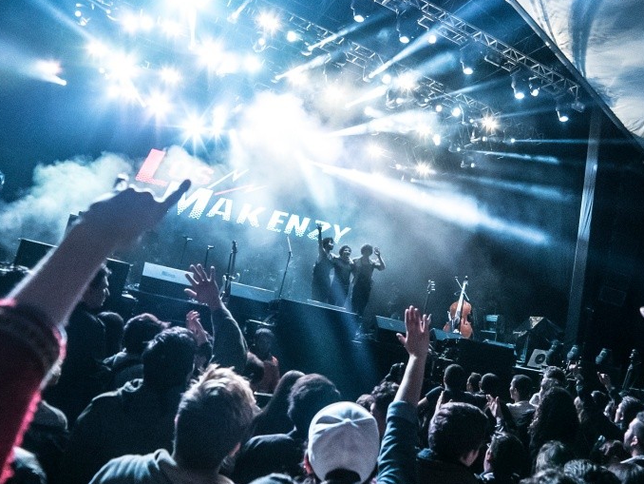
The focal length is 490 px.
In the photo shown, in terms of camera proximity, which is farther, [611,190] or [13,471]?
[611,190]

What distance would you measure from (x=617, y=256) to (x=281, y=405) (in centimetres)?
1129

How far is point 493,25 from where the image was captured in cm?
942

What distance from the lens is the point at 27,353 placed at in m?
0.52

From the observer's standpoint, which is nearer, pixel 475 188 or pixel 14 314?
pixel 14 314

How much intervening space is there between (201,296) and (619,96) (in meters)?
5.70

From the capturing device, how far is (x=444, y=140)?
46.2 feet

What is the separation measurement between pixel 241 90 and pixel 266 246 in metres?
4.73

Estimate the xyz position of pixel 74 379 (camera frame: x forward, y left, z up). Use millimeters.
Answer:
(3036, 1501, -844)

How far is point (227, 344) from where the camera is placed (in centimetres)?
332

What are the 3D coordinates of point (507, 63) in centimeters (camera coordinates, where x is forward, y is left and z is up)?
(1037, -396, 377)

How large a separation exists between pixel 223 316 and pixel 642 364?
493 inches

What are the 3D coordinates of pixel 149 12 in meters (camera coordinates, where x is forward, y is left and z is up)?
(11.50, 3.87, 5.15)

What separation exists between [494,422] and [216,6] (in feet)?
32.7

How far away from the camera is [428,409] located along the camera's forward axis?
4496mm

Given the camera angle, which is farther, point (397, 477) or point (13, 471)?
point (397, 477)

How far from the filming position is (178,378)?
2.36m

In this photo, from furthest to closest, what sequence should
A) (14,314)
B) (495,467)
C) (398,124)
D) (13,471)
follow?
1. (398,124)
2. (495,467)
3. (13,471)
4. (14,314)

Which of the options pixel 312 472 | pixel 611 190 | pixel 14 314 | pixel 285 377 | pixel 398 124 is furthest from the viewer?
pixel 398 124

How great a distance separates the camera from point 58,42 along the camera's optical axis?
13.2 metres

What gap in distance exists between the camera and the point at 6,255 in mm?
12221

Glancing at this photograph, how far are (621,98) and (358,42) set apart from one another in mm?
6254

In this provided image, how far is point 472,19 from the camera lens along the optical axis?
9277 mm
